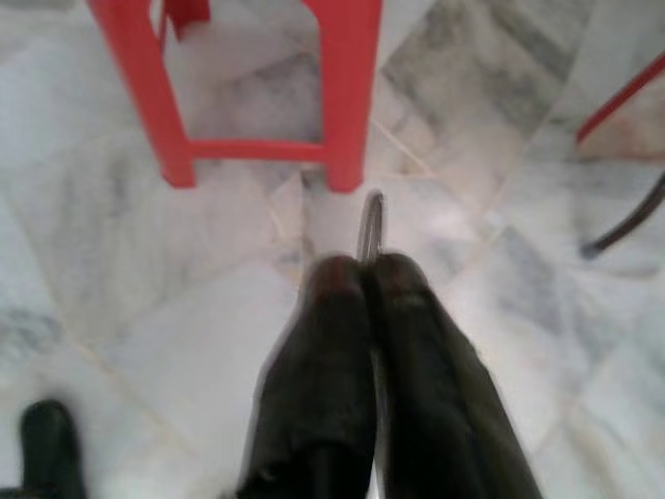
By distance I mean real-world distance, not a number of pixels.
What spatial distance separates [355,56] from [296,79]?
1.290 feet

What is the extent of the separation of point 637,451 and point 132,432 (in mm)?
801

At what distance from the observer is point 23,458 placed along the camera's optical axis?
0.570 metres

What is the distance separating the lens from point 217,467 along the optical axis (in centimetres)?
62.1

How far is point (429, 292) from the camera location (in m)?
0.076

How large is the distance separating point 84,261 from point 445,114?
0.686 metres

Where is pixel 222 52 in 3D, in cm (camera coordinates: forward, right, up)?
(80.9, -21.0, 37.2)

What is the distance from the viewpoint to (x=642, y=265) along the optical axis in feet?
2.482

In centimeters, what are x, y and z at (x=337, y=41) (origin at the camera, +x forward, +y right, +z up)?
(40.2, 0.6, 19.6)

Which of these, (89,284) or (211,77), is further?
(211,77)

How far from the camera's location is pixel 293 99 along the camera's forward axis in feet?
2.547

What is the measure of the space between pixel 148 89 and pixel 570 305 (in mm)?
732

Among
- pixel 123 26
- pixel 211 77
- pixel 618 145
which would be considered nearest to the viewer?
pixel 123 26

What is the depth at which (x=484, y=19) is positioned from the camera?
2.826 feet

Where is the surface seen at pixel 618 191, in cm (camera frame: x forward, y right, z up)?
(80.1, 55.6, 10.1)

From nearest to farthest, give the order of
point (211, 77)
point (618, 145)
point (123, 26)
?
point (123, 26) < point (618, 145) < point (211, 77)

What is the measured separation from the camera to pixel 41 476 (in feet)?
1.833

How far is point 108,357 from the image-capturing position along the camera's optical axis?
64.5cm

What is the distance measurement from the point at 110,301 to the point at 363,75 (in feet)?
1.700

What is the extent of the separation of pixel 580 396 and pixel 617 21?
78.0 centimetres

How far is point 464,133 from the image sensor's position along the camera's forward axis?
791 mm

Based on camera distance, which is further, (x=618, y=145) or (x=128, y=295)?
(x=128, y=295)

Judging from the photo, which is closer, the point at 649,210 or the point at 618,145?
the point at 618,145
